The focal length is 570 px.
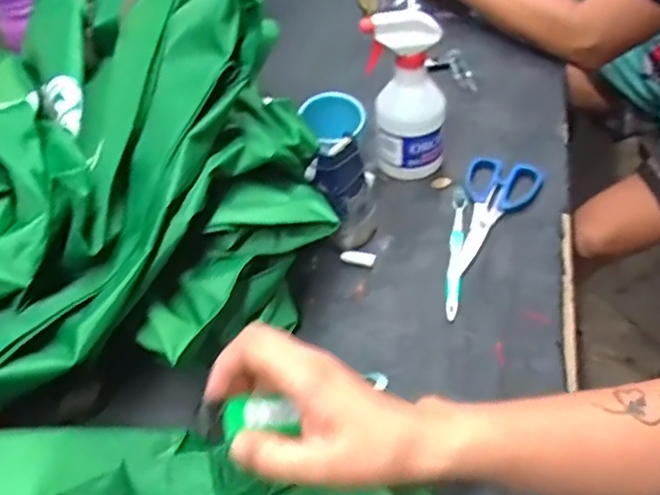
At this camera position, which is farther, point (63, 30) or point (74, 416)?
point (63, 30)

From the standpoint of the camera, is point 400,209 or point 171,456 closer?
point 171,456

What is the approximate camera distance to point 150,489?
1.184ft

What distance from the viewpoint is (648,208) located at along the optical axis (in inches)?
34.83

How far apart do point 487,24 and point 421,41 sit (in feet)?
1.261

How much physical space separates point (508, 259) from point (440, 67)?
0.386 meters

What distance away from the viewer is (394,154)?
0.662 metres

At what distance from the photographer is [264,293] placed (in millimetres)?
507

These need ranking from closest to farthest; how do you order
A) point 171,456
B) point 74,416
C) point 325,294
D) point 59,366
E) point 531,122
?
point 171,456 < point 59,366 < point 74,416 < point 325,294 < point 531,122

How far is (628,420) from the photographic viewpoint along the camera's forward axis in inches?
13.17

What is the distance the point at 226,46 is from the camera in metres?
0.436

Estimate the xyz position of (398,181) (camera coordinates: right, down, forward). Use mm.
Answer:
(83, -80, 693)

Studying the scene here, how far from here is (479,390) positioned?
50.0 centimetres

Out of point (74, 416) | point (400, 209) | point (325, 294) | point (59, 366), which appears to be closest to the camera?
point (59, 366)

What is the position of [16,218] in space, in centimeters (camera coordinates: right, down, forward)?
(-24.7, -2.3, 45.0)

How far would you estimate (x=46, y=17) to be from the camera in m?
0.641

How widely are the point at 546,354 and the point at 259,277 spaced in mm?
262

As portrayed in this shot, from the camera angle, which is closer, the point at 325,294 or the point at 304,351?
the point at 304,351

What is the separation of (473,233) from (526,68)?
392 millimetres

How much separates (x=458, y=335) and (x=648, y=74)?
809 mm

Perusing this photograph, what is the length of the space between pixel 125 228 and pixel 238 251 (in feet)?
0.295

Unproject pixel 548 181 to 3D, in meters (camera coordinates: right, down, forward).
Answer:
(0.246, -0.074, 0.644)

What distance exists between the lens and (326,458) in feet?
0.963
